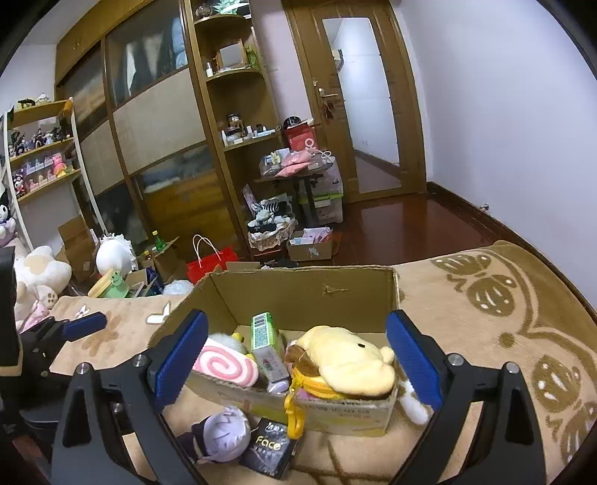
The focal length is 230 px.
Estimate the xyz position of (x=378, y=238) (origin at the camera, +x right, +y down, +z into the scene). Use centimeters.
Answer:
(51.0, -5.8, 140.5)

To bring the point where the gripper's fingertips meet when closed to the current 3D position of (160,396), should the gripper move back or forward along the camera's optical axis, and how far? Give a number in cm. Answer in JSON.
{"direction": "back", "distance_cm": 7.4}

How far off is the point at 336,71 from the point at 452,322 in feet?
6.155

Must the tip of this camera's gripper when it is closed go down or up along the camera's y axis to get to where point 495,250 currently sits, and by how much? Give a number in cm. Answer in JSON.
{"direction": "up", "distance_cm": 3.1}

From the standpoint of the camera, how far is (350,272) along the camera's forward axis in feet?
0.788

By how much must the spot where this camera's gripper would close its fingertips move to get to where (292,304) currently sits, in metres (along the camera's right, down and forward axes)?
(-0.009, 0.037, 0.160)

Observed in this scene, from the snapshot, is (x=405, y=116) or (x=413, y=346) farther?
(x=405, y=116)

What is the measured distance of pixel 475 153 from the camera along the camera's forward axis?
3.508 feet

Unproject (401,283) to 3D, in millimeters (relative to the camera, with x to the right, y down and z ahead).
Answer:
(167, 58, 343)

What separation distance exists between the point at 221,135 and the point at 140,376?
1.314m

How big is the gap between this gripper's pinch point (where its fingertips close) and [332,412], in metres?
0.083

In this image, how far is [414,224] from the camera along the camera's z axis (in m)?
1.466

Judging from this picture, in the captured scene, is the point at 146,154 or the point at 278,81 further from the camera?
the point at 278,81

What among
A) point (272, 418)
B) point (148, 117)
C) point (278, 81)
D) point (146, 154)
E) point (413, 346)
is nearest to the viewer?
point (413, 346)

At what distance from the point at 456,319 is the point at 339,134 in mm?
1714

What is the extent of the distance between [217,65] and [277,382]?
5.272 feet

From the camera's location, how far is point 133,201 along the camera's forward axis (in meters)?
1.262

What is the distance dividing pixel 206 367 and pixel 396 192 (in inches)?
80.69

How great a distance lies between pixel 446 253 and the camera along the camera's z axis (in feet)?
3.685

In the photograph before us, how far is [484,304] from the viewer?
247 mm

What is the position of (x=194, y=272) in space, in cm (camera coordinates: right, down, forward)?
(-43.3, 10.5, 89.3)

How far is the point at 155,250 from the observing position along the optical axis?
116.2 cm

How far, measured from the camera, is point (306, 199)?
150.4 cm

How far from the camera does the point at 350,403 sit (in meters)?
0.117

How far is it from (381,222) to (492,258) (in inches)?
50.76

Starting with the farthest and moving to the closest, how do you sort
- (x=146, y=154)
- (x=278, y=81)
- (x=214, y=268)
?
1. (x=278, y=81)
2. (x=146, y=154)
3. (x=214, y=268)

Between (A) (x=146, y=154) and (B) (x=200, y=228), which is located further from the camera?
(B) (x=200, y=228)
